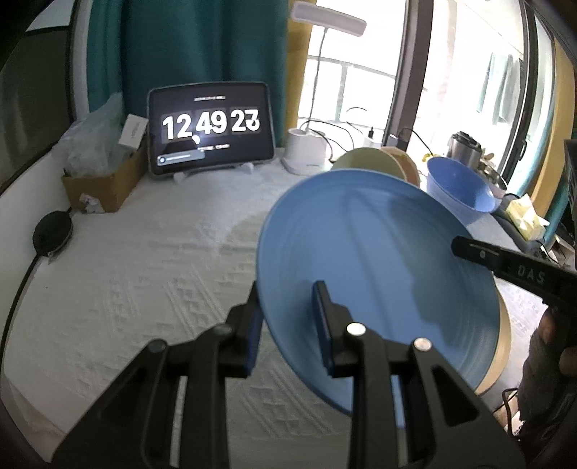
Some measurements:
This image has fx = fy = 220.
- Camera-to-clock at (211, 126) range? Report lengths in millimeters.
- The camera is 364mm from the clock at (211, 126).
- camera to the blue bowl at (458, 188) distance pls
Report lengths in millimeters.
- It's 369mm away.
- Quick one: depth of the spot at (187, 272)? Report lengths in millimeters.
- 219mm from the camera.
- Estimate the distance between the camera and the blue plate at (379, 245). Report lengths in millimeters.
- Somewhere near 165mm.
